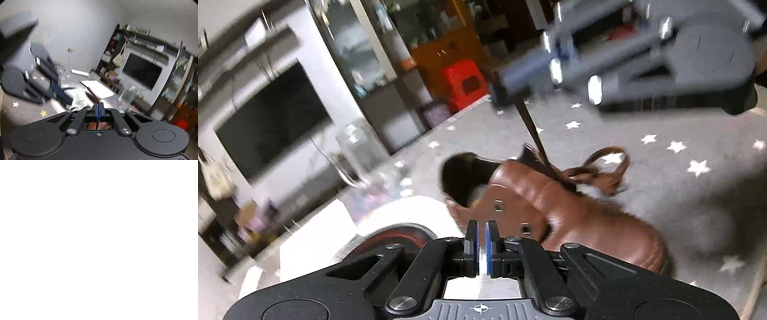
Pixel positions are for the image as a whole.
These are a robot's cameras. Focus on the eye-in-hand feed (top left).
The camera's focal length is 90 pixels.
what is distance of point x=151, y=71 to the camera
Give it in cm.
About 209.2 cm
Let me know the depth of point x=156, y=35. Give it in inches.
About 73.0 in
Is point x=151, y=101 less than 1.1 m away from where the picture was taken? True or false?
False
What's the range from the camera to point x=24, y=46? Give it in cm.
About 12.3 cm
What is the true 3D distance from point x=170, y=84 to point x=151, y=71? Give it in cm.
About 66.3 cm
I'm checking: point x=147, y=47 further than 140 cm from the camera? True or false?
True
